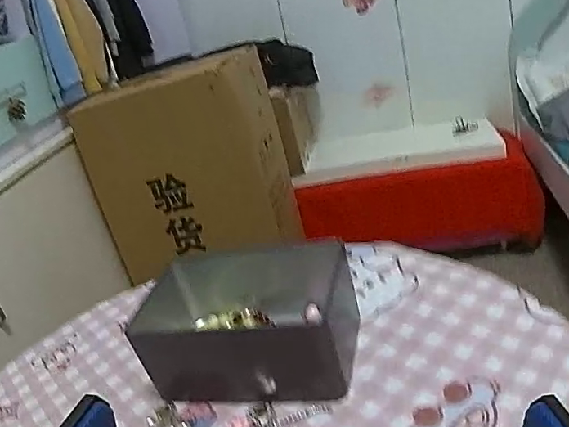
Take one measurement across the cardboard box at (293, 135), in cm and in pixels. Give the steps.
Actual span ≈ 27.4 cm
Edges: (288, 89), (299, 175)
Apparent span = √((299 - 288)² + (175 - 89)²) = 87 px
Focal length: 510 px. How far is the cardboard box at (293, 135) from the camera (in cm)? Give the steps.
Depth = focal length · actual span / apparent span = 510 · 27.4 / 87 = 160.6 cm
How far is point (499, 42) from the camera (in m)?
1.55
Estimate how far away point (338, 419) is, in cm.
30.8
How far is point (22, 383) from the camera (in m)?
0.40
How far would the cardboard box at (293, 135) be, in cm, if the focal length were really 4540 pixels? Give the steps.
Depth = focal length · actual span / apparent span = 4540 · 27.4 / 87 = 1429.8 cm
